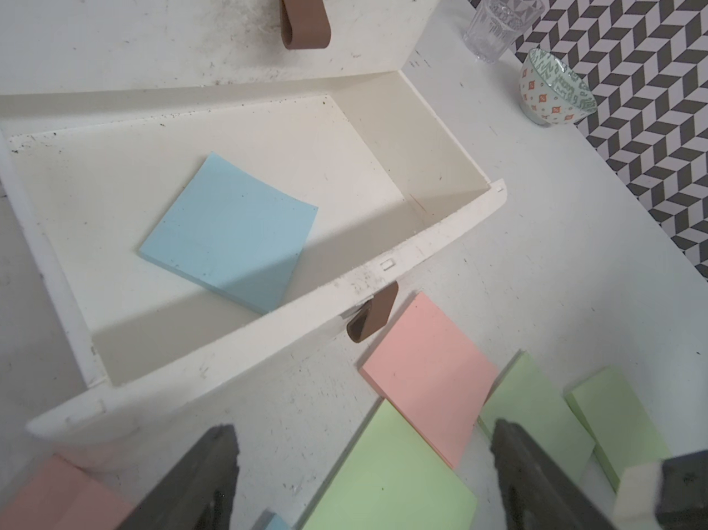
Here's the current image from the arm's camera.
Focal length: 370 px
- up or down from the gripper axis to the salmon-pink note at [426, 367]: down
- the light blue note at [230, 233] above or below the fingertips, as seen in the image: above
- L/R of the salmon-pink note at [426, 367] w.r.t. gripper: right
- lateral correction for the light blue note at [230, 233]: left
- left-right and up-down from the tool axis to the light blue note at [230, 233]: 7.4 cm left; 2.2 cm down
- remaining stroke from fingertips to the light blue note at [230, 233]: 14.0 cm
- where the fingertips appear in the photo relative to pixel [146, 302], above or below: below
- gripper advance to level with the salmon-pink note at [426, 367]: 11.7 cm
